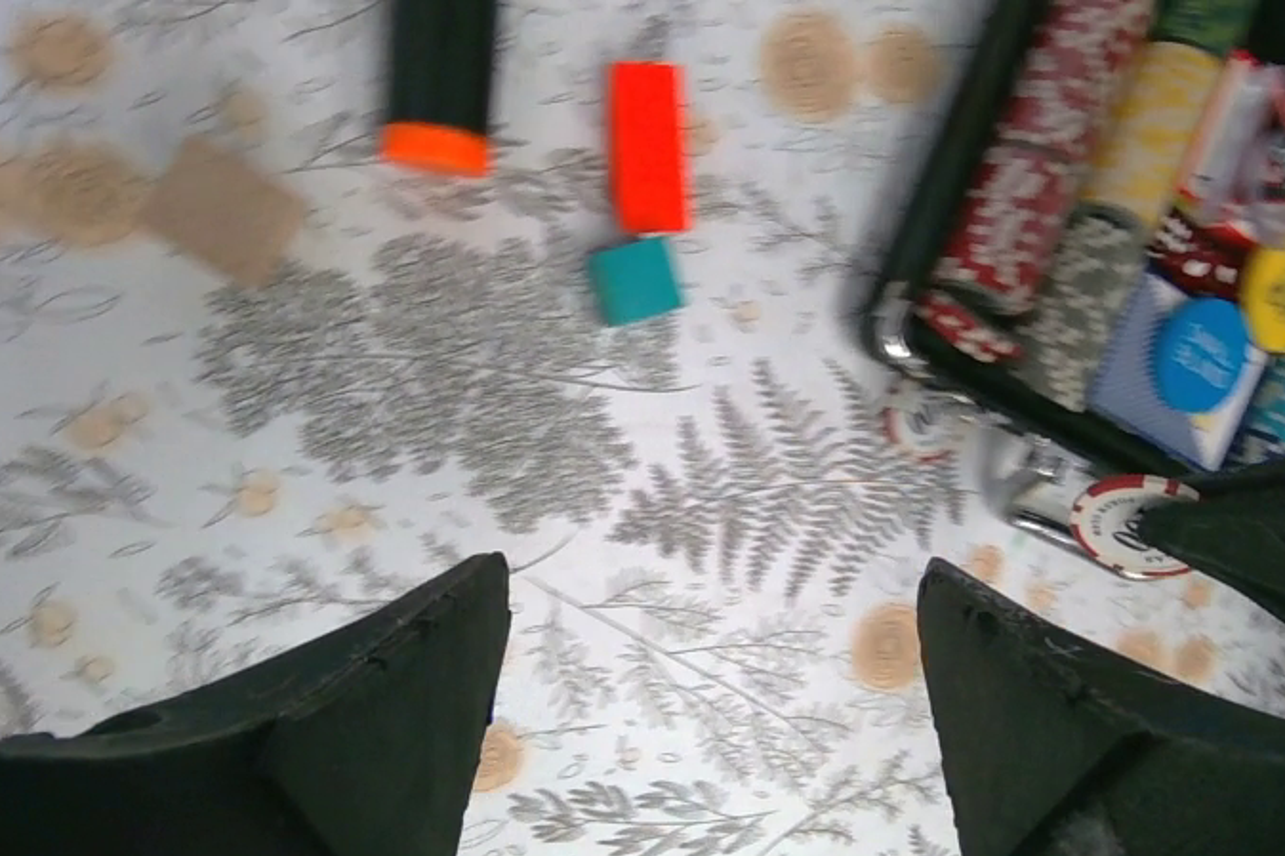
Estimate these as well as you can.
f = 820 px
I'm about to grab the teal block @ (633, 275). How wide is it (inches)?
A grasp on the teal block @ (633, 275) requires a jaw opening of about 1.1 inches.
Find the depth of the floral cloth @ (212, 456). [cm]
The camera is separated from the floral cloth @ (212, 456) by 25.8 centimeters.
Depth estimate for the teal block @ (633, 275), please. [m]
From the viewpoint of this photo, the teal block @ (633, 275) is 0.270 meters away.
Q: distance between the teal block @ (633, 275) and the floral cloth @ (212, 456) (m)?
distance from the teal block @ (633, 275) to the floral cloth @ (212, 456) is roughly 0.146 meters
